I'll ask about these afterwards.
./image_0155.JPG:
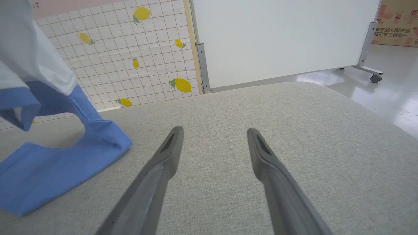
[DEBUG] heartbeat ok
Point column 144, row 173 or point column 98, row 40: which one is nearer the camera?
Of point column 144, row 173 and point column 98, row 40, the shallower in depth is point column 144, row 173.

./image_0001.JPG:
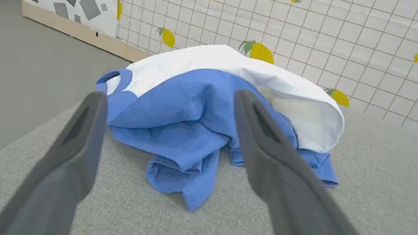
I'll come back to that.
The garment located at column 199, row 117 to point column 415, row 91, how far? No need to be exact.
The real-world distance between the garment located at column 199, row 117 and point column 415, row 91 is approximately 84 cm.

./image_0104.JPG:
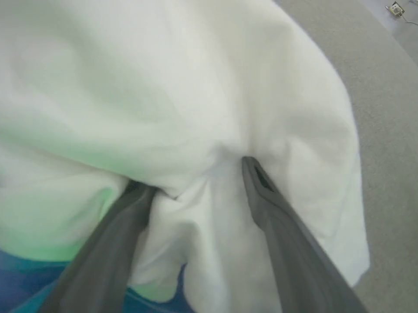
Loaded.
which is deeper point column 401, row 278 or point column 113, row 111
Depth comparison of point column 401, row 278 and point column 113, row 111: the farther is point column 401, row 278.

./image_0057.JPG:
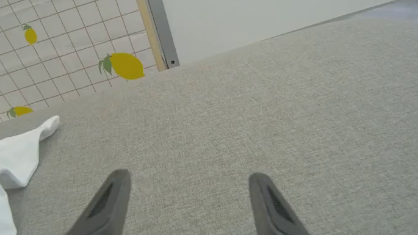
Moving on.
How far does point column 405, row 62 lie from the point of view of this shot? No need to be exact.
Relative to the camera, point column 405, row 62 sits at a depth of 29 cm.

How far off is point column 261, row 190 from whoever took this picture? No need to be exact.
Relative to the camera, point column 261, row 190 sits at a depth of 9 cm.

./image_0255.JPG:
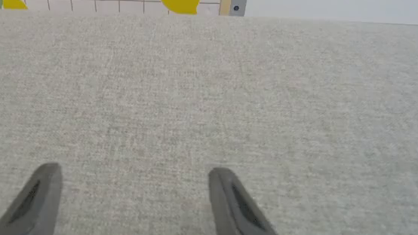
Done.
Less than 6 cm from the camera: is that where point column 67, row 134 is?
No

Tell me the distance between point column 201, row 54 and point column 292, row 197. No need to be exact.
The straight-line distance between point column 201, row 54 and point column 292, row 197 is 10 cm.

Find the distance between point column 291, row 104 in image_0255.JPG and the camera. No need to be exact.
Point column 291, row 104 in image_0255.JPG lies at roughly 16 cm from the camera.

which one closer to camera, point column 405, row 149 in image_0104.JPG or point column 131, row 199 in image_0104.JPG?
Point column 405, row 149 in image_0104.JPG and point column 131, row 199 in image_0104.JPG differ in depth, and the closer of them is point column 131, row 199 in image_0104.JPG.

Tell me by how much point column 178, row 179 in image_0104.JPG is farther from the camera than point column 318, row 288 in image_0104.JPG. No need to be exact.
Along the optical axis, point column 178, row 179 in image_0104.JPG lies beyond point column 318, row 288 in image_0104.JPG by 3 cm.

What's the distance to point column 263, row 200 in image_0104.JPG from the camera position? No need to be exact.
From where the picture was taken, point column 263, row 200 in image_0104.JPG is about 8 cm away.

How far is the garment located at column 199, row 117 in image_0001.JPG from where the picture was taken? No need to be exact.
Measured from the camera, the garment located at column 199, row 117 in image_0001.JPG is 31 cm away.

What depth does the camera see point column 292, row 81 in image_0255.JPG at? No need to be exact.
Point column 292, row 81 in image_0255.JPG has a depth from the camera of 18 cm.

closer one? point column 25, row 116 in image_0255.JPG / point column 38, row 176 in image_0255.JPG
Of point column 25, row 116 in image_0255.JPG and point column 38, row 176 in image_0255.JPG, nearest the camera position is point column 38, row 176 in image_0255.JPG.

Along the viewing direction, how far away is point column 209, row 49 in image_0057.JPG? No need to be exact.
Point column 209, row 49 in image_0057.JPG is at a depth of 108 cm.

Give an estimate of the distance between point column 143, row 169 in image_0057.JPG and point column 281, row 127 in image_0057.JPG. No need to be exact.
The 3D distance between point column 143, row 169 in image_0057.JPG and point column 281, row 127 in image_0057.JPG comes to 11 cm.

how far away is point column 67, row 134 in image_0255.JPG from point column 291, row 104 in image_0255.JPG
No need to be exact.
The distance of point column 291, row 104 in image_0255.JPG from point column 67, row 134 in image_0255.JPG is about 9 cm.

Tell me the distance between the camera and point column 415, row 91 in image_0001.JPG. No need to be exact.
Judging by eye, point column 415, row 91 in image_0001.JPG is 94 cm from the camera.

